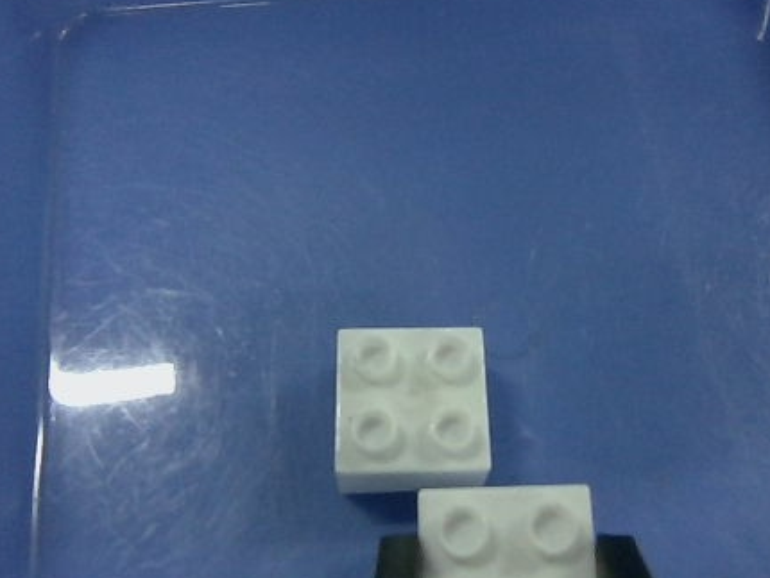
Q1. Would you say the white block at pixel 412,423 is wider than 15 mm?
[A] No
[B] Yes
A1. B

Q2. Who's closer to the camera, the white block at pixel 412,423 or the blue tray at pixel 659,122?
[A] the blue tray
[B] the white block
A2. B

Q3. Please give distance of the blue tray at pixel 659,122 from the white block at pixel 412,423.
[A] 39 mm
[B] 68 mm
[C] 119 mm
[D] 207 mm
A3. C

